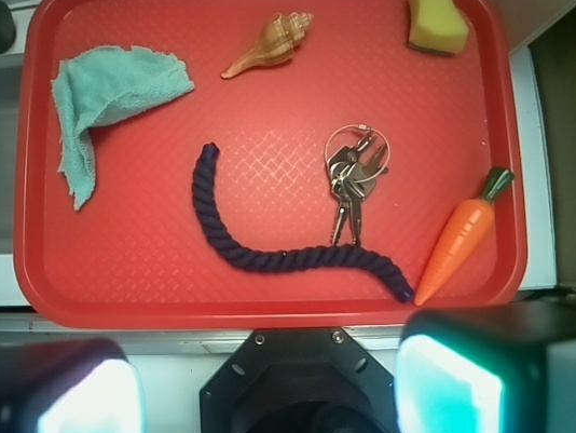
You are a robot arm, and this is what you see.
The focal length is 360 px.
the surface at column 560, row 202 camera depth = 30.8 cm
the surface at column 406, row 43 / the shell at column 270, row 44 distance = 12.1 cm
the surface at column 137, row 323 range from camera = 26.3 cm
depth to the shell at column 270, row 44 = 28.5 cm
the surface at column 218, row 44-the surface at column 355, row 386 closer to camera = the surface at column 355, row 386
